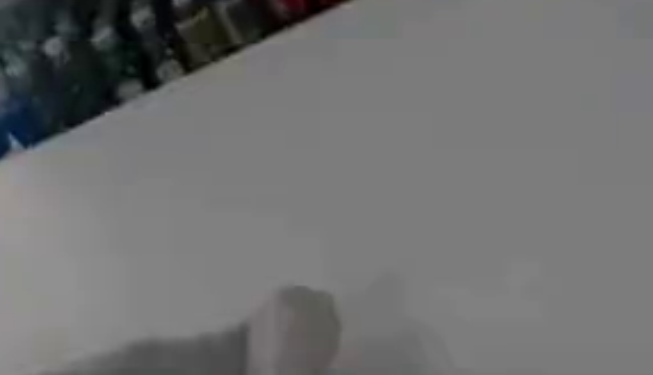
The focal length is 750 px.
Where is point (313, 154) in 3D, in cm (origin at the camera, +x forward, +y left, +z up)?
(32.2, 0.6, 1.3)

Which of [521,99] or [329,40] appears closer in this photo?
[521,99]

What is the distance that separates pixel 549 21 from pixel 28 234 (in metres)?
0.27

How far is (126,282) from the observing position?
0.31 meters

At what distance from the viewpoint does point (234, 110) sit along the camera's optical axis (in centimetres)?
37.8

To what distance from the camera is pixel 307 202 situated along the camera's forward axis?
11.82 inches

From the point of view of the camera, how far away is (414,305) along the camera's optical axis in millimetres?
239

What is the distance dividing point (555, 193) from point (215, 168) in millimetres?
159

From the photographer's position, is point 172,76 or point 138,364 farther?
point 172,76

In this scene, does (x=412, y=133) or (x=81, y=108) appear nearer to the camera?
(x=412, y=133)

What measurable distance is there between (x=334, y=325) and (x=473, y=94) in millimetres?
114

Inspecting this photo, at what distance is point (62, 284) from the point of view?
0.33 meters

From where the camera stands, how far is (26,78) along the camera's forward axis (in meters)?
1.19

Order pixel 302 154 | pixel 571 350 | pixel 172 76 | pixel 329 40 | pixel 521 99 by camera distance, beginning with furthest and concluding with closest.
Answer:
pixel 172 76 > pixel 329 40 > pixel 302 154 > pixel 521 99 > pixel 571 350

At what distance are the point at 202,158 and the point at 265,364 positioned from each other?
0.15 metres

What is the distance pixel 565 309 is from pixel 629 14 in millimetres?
136

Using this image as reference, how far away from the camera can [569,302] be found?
8.57 inches

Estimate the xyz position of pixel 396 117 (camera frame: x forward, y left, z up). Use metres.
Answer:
(0.316, -0.027, 0.027)

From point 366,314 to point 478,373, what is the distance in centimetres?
4.6

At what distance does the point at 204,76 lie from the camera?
0.42m

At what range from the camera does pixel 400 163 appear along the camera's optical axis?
11.53 inches

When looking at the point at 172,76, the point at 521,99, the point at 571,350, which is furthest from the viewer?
the point at 172,76

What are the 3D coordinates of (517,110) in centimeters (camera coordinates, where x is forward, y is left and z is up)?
(28.7, -6.9, 2.7)
